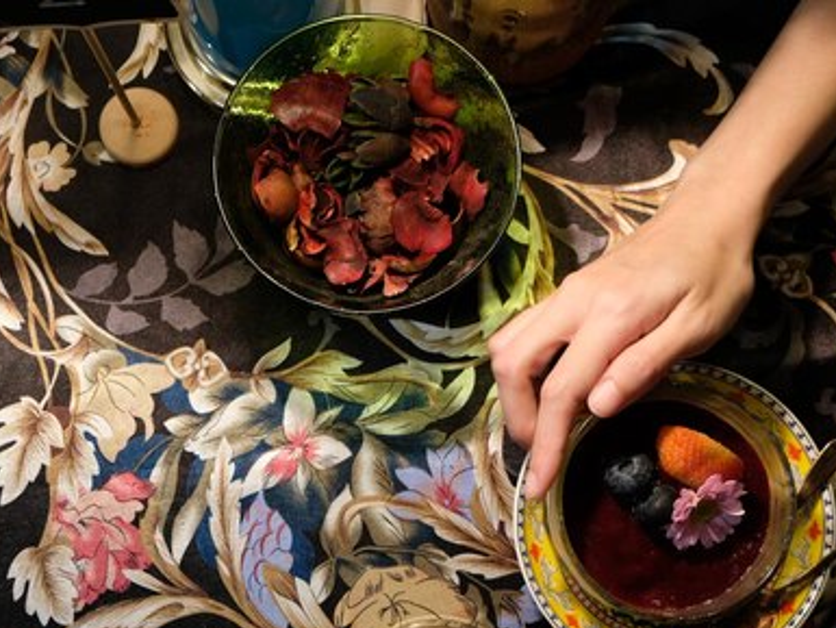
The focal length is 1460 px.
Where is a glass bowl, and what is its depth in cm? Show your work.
Pixel: (372, 61)
Endpoints: (213, 172), (515, 129)
Size in the image = √((515 − 213)² + (172 − 129)²) = 305 px
Real size ≈ 14.1 cm
Depth = focal length × real size / size in the image = 1460 × 14.1 / 305 = 67.5 cm
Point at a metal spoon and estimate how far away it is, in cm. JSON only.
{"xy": [771, 598], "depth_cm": 64.8}
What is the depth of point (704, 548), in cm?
63.8
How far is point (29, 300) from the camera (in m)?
0.71
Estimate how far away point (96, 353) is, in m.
0.70
